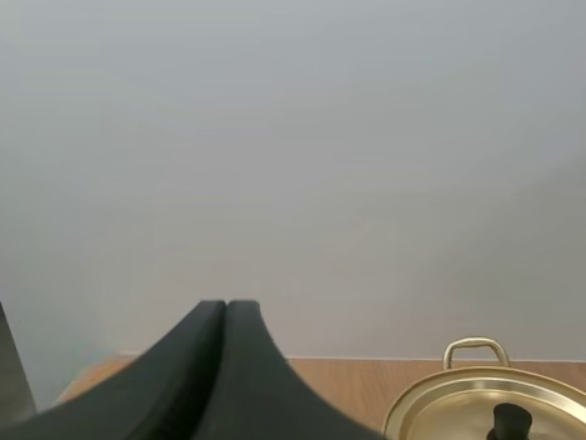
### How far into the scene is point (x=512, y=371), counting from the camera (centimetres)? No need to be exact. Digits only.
40

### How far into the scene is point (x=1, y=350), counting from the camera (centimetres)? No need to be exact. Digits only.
226

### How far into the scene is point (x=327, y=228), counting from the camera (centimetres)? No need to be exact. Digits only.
51

